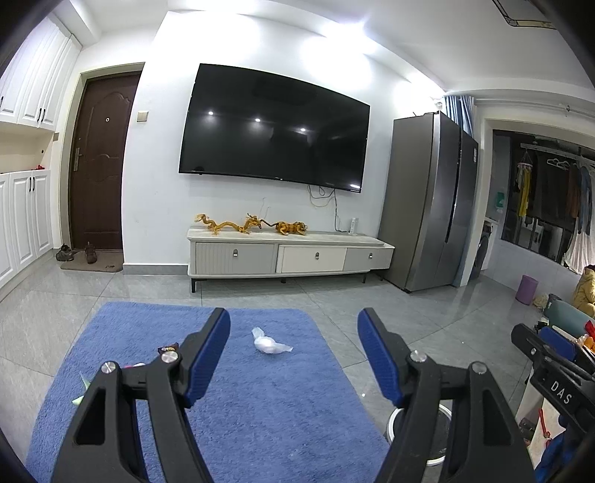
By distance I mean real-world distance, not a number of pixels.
From the spot at pixel (367, 412) to the spot at pixel (234, 368) it is 0.3 m.
Along the camera's viewing axis, the spot at pixel (234, 368) is 0.4 m out.
distance from the spot at pixel (222, 144) to the spot at pixel (448, 320) is roughly 2.3 m
